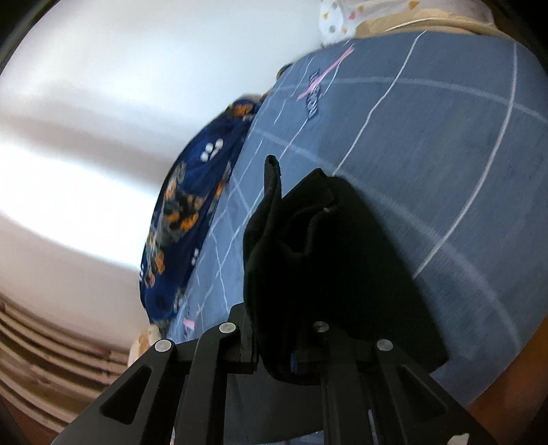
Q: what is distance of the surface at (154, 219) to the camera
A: 59.9 centimetres
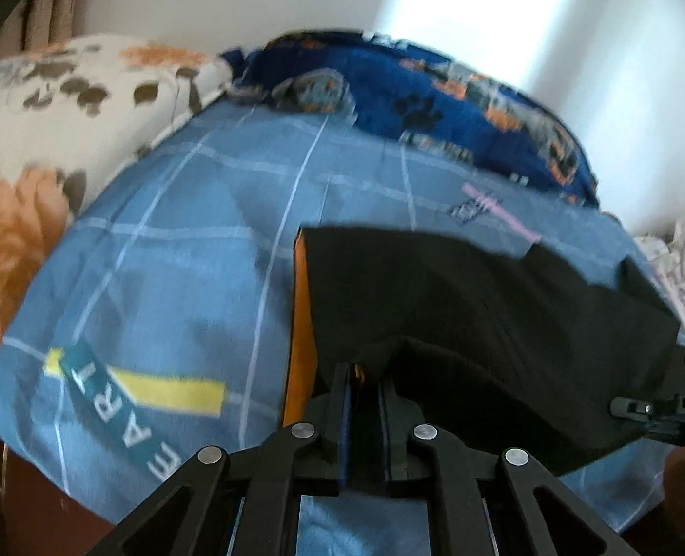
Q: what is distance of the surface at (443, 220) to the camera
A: 31.3 centimetres
